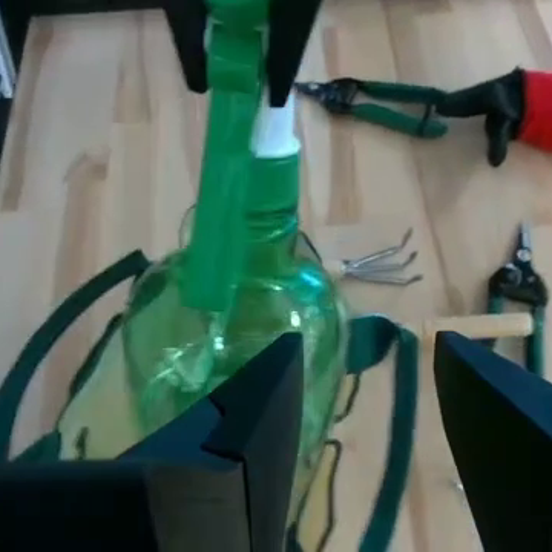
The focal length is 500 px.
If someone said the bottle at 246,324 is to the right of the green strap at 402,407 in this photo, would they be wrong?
Yes.

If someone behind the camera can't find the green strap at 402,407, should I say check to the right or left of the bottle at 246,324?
Right.

